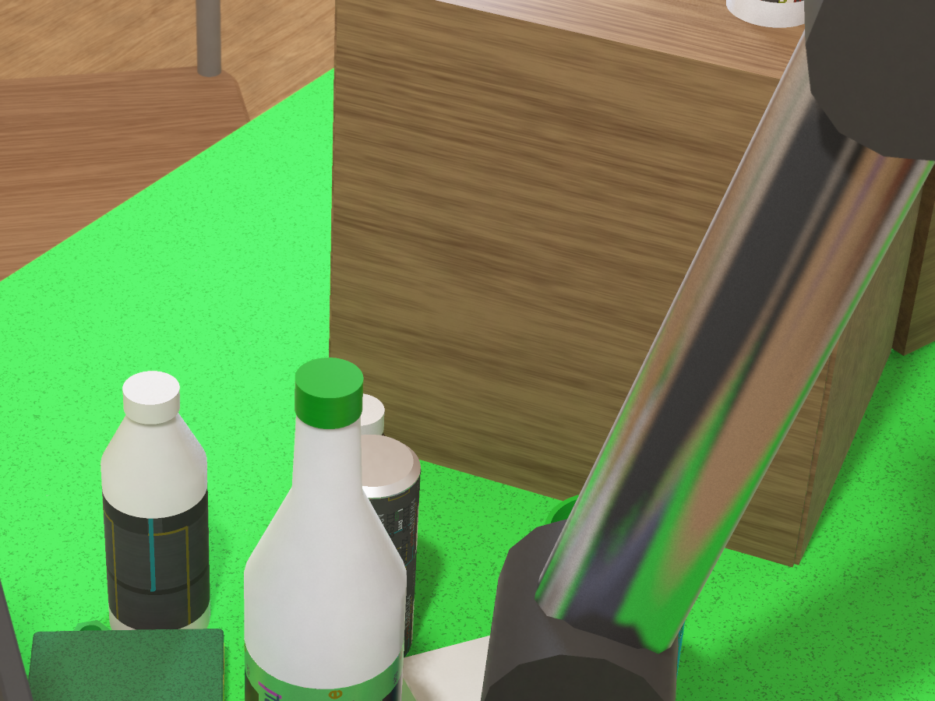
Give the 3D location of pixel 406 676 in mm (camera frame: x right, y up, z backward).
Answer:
(-34, -179, -1248)

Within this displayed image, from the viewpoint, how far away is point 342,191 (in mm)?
1345

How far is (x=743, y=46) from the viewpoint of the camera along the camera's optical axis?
4.017 feet

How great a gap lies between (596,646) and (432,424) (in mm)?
425

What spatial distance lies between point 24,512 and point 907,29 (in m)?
0.74

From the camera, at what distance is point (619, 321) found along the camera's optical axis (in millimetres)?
1320

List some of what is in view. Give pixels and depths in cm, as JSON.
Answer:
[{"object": "bottle", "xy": [325, 564], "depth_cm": 102.5}]

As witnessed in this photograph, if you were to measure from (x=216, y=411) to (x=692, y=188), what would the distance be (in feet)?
1.24

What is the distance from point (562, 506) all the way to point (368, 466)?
113 millimetres

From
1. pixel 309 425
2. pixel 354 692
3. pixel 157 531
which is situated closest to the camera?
pixel 309 425

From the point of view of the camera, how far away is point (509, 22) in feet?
4.07

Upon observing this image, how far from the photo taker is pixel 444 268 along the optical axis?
4.420 feet

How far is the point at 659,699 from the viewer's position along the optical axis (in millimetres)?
1010

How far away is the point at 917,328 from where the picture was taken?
5.062 ft

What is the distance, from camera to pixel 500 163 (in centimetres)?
129.2

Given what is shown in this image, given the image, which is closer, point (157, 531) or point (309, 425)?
point (309, 425)

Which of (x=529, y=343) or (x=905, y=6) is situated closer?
(x=905, y=6)

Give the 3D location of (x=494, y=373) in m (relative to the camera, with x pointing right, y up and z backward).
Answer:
(0.016, -0.014, -1.376)
